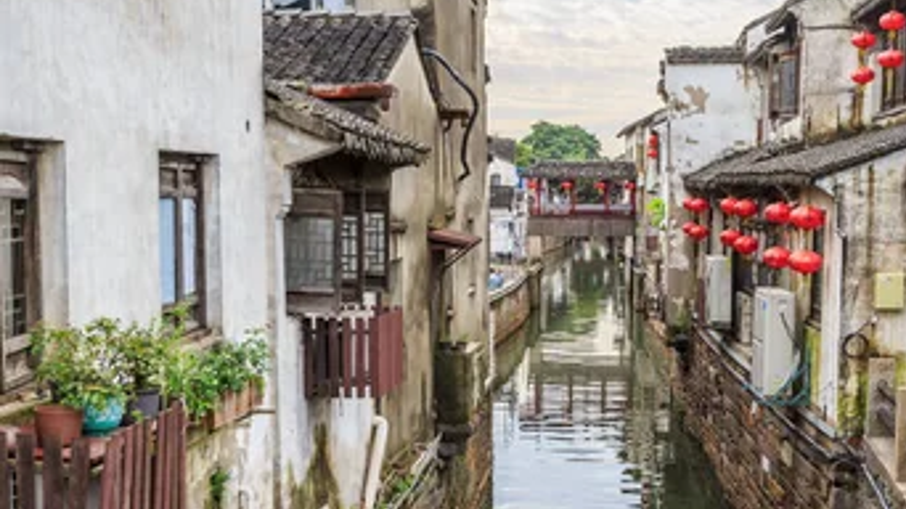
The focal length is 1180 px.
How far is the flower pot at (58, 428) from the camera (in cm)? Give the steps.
Edge pixels: (34, 426), (82, 426)
Real size ~ 21.0 cm
Apparent size = 82 - 34 = 48 px
Depth = focal length * real size / apparent size = 1180 * 21.0 / 48 = 516.2 cm
